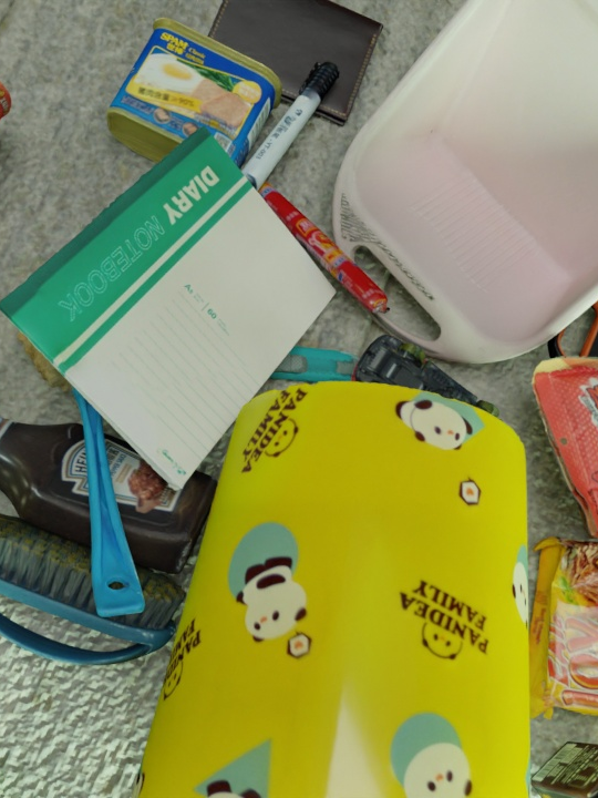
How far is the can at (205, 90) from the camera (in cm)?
73.7
